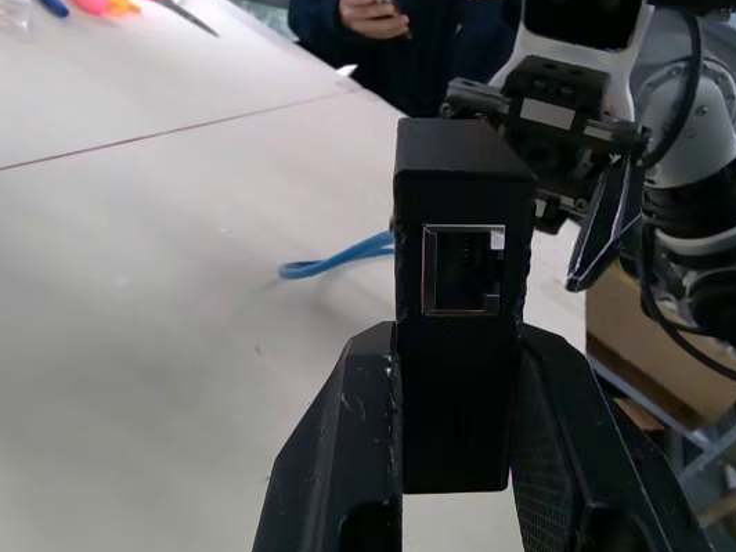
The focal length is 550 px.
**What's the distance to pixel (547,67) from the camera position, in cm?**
19.3

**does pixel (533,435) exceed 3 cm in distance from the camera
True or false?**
True

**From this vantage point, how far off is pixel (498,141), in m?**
0.101

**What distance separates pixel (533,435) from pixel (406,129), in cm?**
6.3

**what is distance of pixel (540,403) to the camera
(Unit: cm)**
7.4

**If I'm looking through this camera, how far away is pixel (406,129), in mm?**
109

